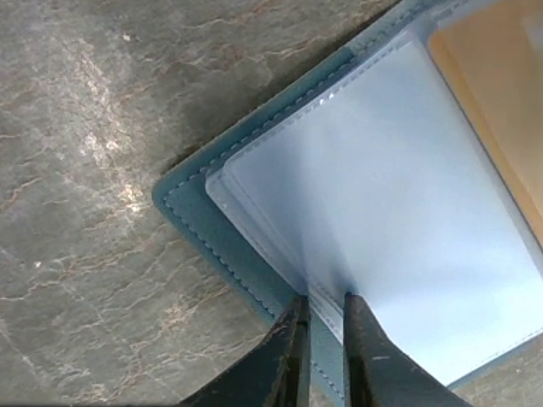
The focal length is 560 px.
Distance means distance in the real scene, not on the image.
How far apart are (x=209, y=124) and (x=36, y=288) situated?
0.06 metres

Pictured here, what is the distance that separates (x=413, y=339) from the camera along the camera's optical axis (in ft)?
0.50

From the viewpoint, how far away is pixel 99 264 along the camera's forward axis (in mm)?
147

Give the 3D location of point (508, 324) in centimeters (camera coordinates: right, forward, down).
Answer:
(6.8, 15.3, 3.5)

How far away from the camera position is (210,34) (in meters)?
0.13

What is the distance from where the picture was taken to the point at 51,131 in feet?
0.45

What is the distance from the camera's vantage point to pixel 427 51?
0.13 m

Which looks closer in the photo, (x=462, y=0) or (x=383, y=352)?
(x=383, y=352)

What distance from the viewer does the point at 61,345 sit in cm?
15.3

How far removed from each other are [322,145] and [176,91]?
36mm

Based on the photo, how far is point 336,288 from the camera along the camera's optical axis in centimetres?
14.6

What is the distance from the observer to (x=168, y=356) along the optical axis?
15.6cm

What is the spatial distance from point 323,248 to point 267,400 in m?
0.07

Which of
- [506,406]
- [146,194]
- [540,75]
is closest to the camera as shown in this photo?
[540,75]

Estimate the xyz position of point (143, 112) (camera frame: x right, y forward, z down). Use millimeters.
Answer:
(-30, 136, -21)

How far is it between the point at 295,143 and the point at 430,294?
5.5 cm

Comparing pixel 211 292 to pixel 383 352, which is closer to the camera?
pixel 383 352

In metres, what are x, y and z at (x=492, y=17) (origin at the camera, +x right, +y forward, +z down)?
(0.050, 0.124, -0.042)

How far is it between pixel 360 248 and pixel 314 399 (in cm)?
5.3

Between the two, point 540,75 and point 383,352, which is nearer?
point 383,352

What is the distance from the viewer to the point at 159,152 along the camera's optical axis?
0.14m

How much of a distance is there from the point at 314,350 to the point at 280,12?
3.53 inches

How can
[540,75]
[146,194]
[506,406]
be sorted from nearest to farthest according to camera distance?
[540,75]
[146,194]
[506,406]
